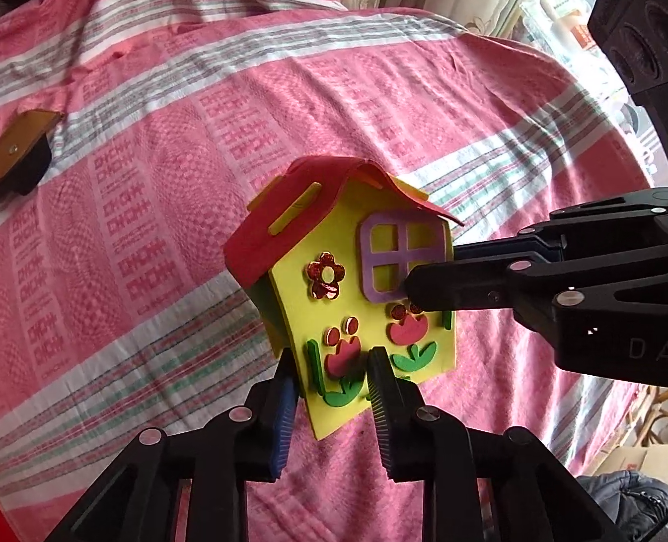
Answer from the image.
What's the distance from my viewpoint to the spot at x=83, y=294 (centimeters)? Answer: 16.2
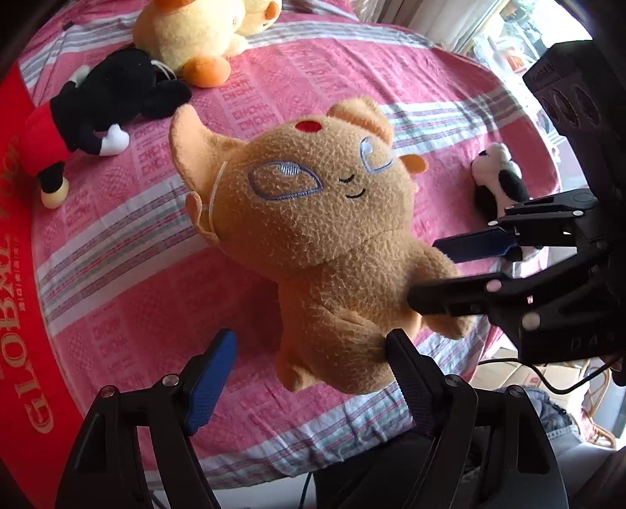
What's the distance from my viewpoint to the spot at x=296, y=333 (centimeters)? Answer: 11.6
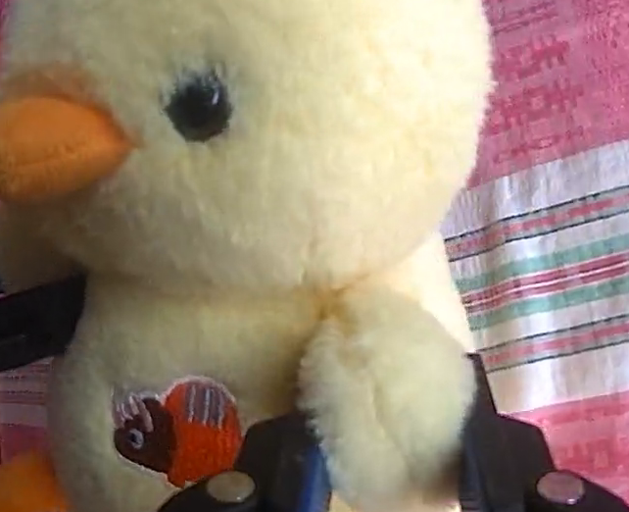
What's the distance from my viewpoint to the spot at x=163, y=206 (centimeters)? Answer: 11.3
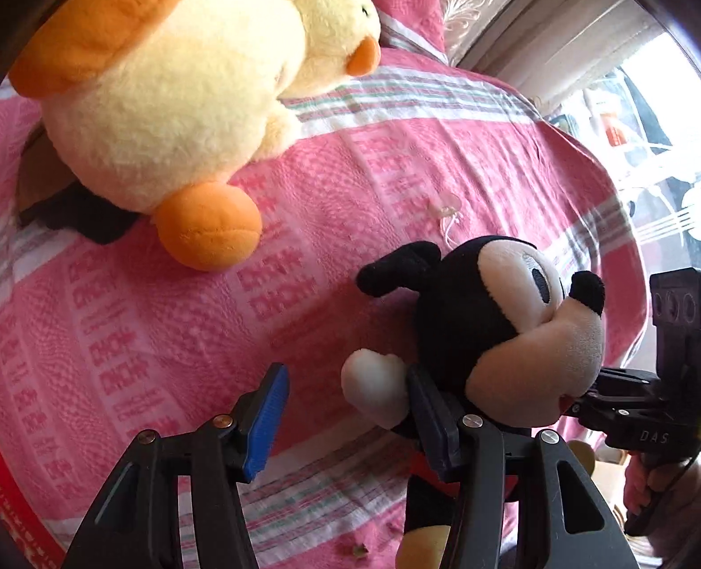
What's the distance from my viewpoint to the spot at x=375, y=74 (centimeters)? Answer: 20.6
